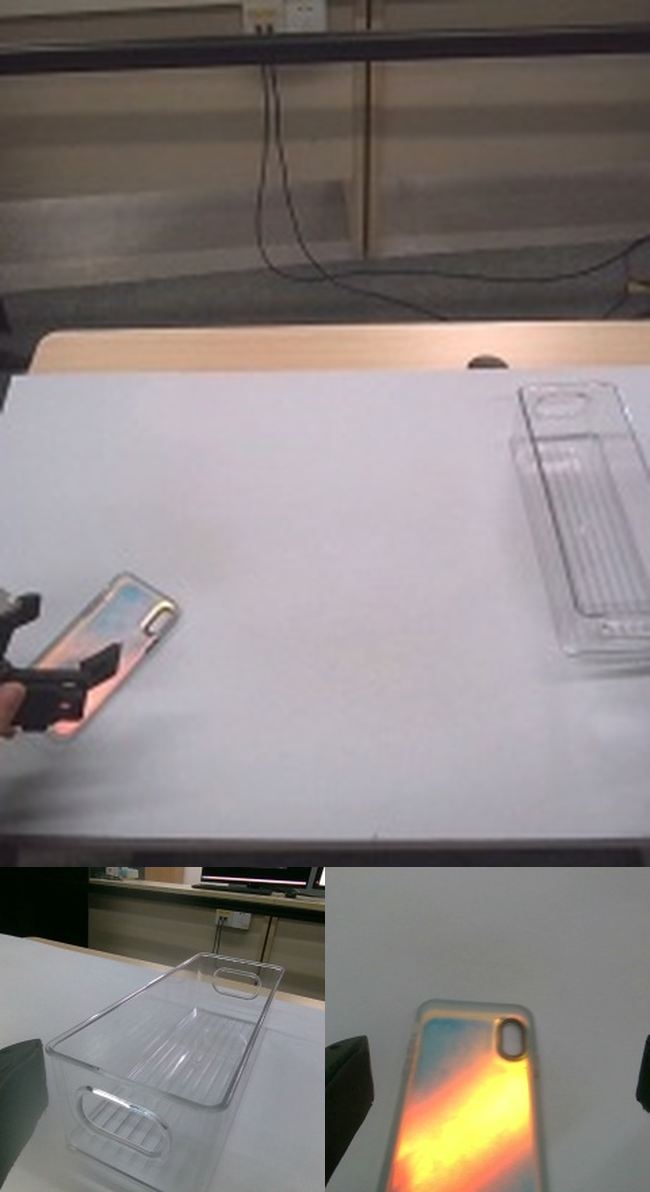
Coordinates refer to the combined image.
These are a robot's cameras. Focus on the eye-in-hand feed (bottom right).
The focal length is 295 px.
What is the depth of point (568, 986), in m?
0.23
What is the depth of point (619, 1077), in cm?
18.3
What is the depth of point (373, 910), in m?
0.27
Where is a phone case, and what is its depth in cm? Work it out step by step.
Position in the image: (467, 1111)
Edges: (400, 1095), (539, 1095)
Size in pixels = 539 - 400 = 139 px
Physical size ≈ 8.0 cm
Distance from the camera = focal length × physical size / size in pixels = 295 × 8.0 / 139 = 17.0 cm
